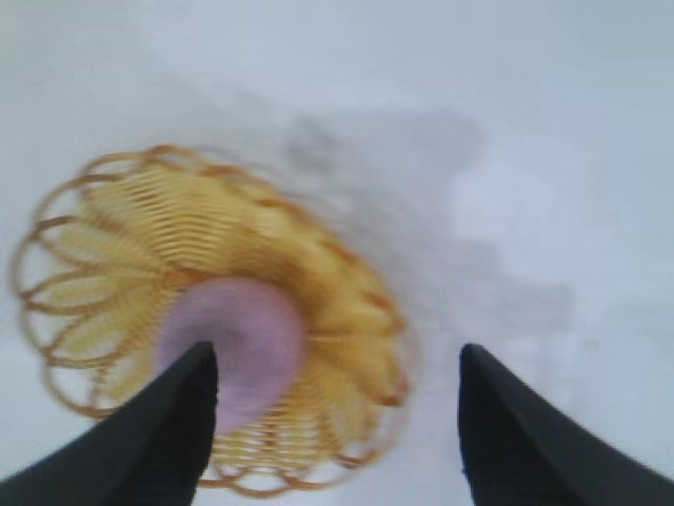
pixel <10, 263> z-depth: 25.5 centimetres
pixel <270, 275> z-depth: 23.5 centimetres
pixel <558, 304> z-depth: 22.7 centimetres
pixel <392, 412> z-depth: 24.1 centimetres
